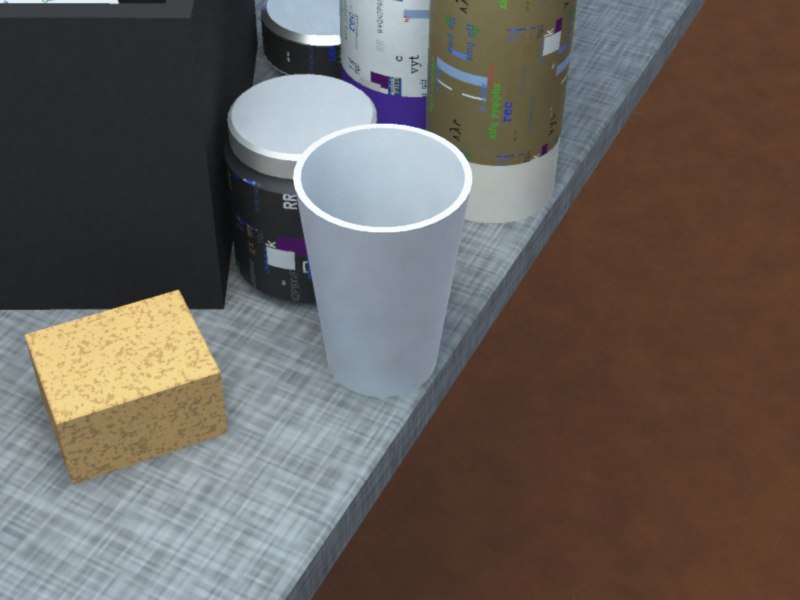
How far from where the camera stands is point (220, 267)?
2.039 feet

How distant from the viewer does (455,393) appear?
5.986 ft

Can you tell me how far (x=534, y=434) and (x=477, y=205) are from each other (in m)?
1.12

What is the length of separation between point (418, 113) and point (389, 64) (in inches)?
1.42

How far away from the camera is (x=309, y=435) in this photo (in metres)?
0.57

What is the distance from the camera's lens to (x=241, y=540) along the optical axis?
53.0 centimetres

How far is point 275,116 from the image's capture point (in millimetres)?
598

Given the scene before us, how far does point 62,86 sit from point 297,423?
0.19 meters

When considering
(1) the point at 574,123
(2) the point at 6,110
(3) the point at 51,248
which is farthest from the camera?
(1) the point at 574,123

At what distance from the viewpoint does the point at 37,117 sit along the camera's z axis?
21.79 inches

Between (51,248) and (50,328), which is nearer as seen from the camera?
(50,328)

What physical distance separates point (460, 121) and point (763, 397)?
1304 mm

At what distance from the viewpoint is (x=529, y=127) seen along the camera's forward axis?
2.135 ft

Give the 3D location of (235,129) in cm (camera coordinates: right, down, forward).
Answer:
(-7.9, -8.2, 58.9)

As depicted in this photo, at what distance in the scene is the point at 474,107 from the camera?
0.64 metres

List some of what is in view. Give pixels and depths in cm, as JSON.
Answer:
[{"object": "cup", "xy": [380, 267], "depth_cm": 52.3}]

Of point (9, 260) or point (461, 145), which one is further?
point (461, 145)

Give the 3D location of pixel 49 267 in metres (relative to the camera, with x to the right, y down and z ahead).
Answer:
(-0.176, -0.016, 0.615)
